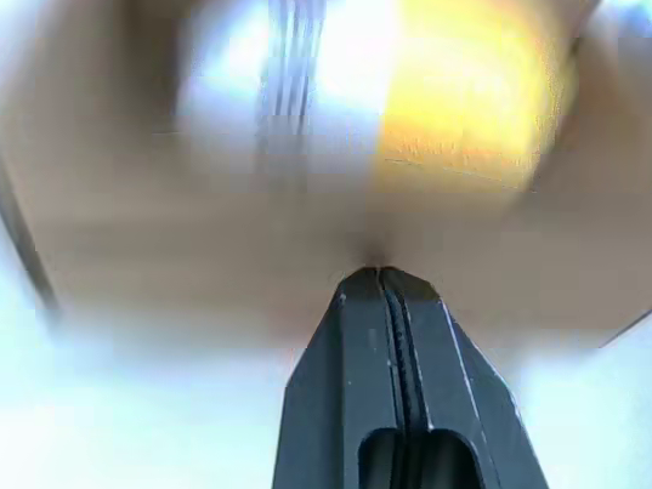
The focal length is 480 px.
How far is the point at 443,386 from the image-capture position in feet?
0.204

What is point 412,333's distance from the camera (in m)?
0.069

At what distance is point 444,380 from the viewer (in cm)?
6.3

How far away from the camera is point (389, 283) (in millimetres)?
82

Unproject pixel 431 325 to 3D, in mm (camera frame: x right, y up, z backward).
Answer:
(16, -12, -70)

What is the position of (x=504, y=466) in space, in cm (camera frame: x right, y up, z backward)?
(2.1, -2.7, -5.6)

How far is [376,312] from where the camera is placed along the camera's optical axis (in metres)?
0.074

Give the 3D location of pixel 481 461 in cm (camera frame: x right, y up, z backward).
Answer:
(1.9, -2.6, -5.6)

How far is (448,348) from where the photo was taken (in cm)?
6.7

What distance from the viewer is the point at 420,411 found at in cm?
6.0

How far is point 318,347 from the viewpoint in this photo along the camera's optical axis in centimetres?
7.1

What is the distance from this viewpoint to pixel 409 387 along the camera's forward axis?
0.063 meters
